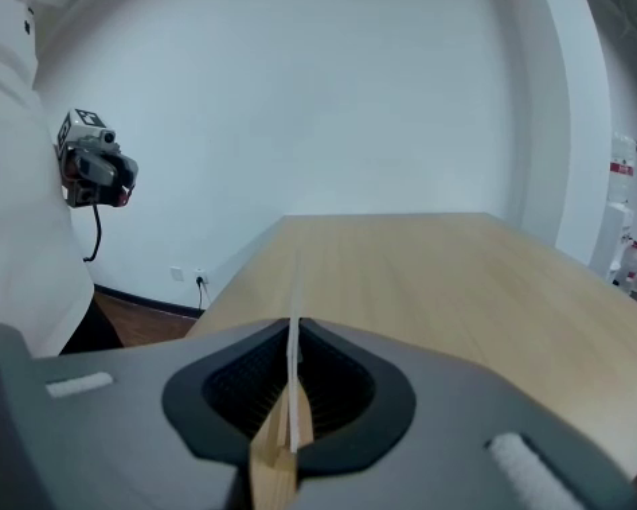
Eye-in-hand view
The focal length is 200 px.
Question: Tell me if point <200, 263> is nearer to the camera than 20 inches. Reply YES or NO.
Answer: NO

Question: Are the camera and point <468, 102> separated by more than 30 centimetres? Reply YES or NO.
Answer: YES

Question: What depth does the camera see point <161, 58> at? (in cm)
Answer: 55.4 centimetres

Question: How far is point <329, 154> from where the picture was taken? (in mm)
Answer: 789 millimetres

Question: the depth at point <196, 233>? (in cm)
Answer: 99.4 centimetres

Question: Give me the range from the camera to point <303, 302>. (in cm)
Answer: 38.9 centimetres

